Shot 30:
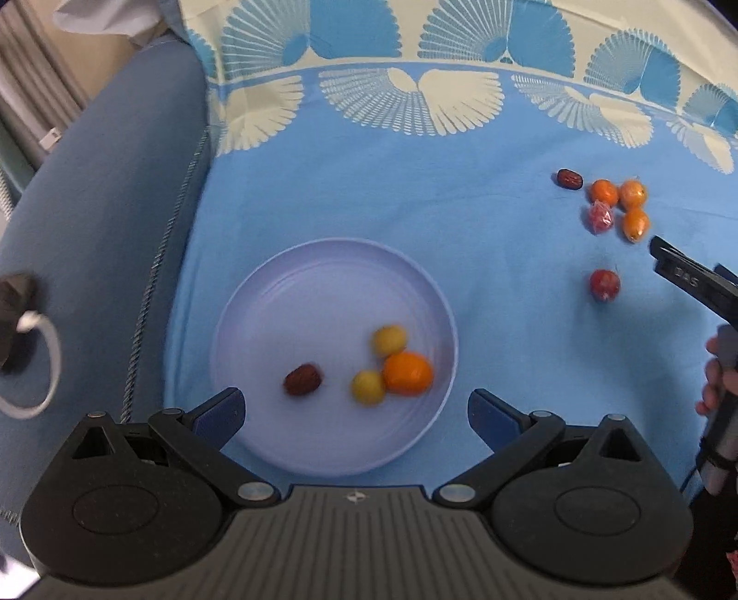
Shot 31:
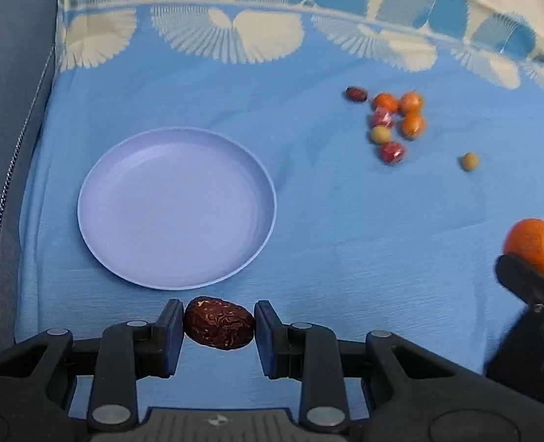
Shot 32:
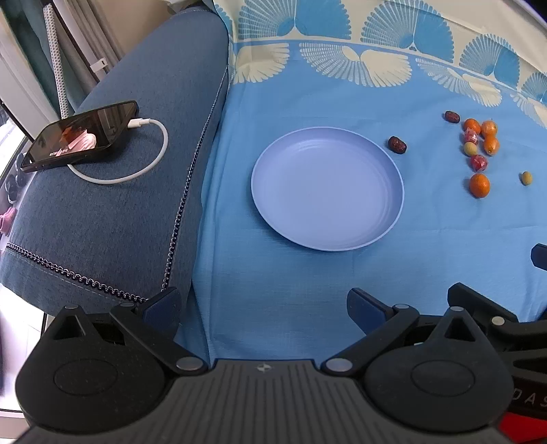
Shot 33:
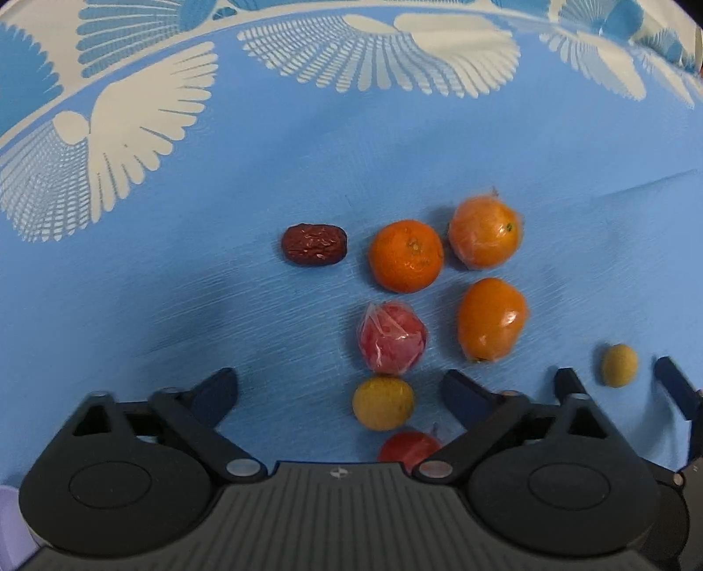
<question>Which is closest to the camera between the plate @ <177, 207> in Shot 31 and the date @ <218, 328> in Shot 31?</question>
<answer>The date</answer>
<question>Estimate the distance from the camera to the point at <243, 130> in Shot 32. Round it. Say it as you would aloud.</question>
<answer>Forty centimetres</answer>
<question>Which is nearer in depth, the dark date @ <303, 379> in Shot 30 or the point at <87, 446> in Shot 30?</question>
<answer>The point at <87, 446> in Shot 30</answer>
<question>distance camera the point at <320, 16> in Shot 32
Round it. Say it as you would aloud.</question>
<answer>Forty-three centimetres</answer>
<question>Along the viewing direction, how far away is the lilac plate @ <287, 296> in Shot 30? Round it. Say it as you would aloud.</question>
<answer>Thirty centimetres</answer>
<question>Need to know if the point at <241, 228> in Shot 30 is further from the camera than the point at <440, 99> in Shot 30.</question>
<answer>No</answer>
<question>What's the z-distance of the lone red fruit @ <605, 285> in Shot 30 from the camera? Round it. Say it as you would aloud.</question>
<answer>Twenty-six centimetres</answer>
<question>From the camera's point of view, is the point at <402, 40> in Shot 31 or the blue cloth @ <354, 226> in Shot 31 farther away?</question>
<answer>The point at <402, 40> in Shot 31</answer>
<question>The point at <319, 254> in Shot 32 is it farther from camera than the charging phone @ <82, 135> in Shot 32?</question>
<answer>Yes</answer>
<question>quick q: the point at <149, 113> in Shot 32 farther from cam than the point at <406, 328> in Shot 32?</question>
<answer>Yes</answer>
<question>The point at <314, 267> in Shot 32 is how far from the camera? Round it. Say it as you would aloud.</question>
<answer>Twenty-nine centimetres</answer>
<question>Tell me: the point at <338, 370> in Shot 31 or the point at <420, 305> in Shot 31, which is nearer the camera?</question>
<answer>The point at <338, 370> in Shot 31</answer>
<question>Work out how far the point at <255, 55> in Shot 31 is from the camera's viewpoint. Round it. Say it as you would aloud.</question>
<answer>Fifty-five centimetres</answer>
